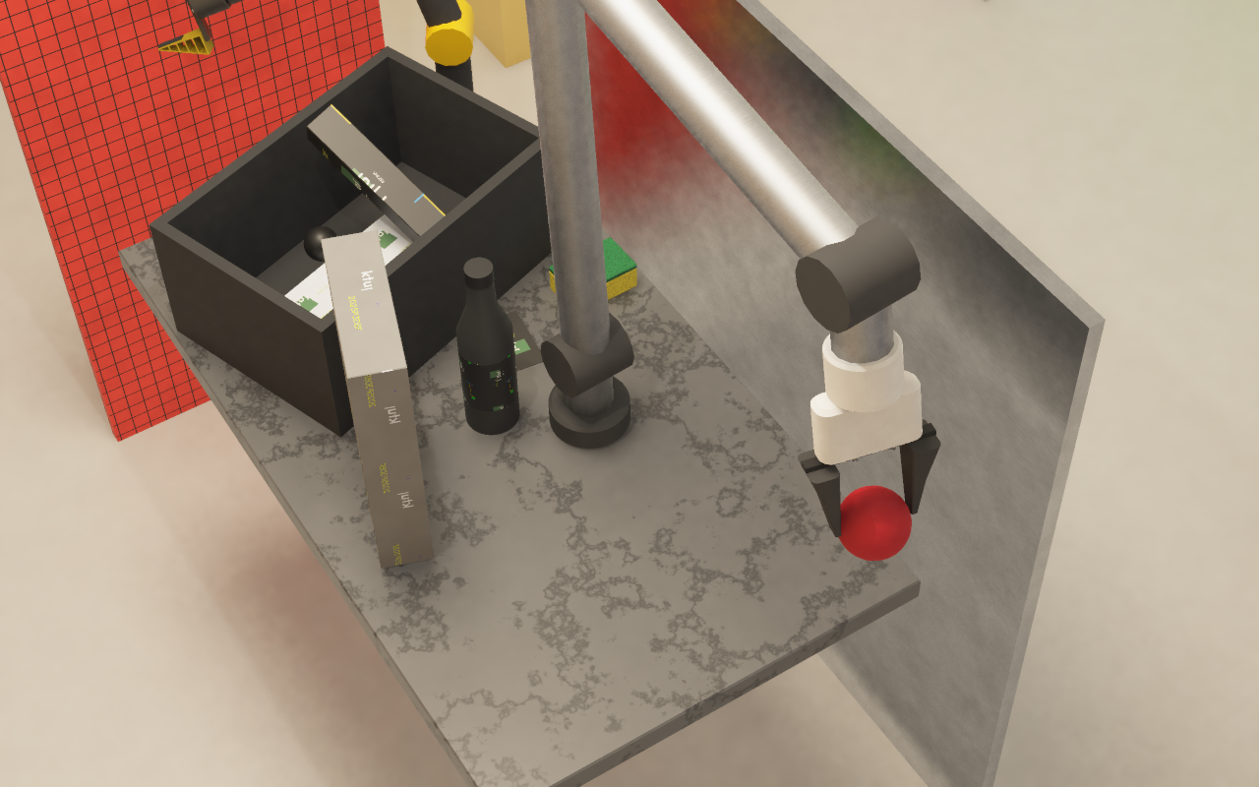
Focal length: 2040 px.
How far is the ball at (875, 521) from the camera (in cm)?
179.2
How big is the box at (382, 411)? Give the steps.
Actual span ≈ 35.0 cm
Edges: (351, 235), (410, 562)
Apparent span = √((410 - 351)² + (562 - 235)²) = 332 px
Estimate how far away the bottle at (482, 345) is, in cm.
214.9
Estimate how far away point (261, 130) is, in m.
2.87
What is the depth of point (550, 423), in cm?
223.4
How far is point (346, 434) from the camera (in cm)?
223.6
